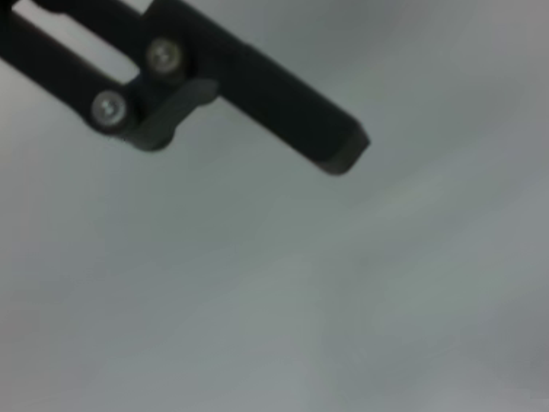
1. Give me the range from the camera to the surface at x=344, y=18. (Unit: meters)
0.252 meters
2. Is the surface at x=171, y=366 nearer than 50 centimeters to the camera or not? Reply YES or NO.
YES
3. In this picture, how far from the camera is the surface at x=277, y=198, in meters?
0.255 meters
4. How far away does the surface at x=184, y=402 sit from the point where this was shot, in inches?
10.2 inches
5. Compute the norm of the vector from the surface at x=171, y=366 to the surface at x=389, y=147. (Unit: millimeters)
91 millimeters
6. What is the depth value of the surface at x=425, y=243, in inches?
9.4 inches
